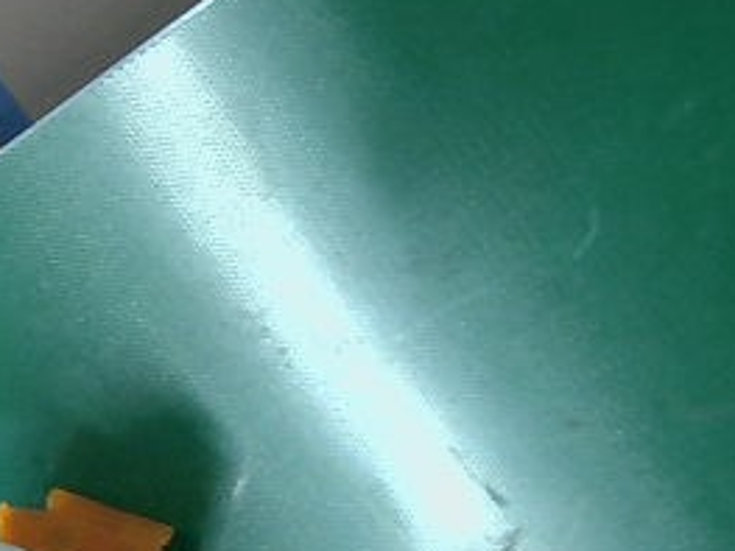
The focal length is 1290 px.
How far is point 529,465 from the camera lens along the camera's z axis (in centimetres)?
21.9

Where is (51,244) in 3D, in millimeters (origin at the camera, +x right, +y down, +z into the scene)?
(-54, -5, 220)

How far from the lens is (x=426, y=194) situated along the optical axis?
205 mm

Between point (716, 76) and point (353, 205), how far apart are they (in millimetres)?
59

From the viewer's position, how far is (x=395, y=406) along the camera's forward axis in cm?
22.0

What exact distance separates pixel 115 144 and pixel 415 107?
50 mm

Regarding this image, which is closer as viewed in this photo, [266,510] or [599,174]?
[599,174]

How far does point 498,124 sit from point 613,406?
51 millimetres

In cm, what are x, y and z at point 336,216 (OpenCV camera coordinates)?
(-0.5, -1.0, 20.9)

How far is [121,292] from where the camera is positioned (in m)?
0.22

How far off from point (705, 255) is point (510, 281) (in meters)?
0.03

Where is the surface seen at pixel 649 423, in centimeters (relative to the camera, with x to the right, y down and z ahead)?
(4.6, 2.4, 21.2)

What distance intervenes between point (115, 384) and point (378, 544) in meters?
0.05

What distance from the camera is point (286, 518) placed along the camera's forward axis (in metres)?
0.23

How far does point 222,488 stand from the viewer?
0.23 metres

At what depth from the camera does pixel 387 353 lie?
216mm

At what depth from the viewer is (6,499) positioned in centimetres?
24.1

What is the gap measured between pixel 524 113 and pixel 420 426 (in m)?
0.06

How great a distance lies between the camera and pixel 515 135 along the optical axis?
7.85 inches

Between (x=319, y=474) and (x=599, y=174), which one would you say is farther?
(x=319, y=474)

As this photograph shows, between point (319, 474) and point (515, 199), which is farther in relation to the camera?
point (319, 474)
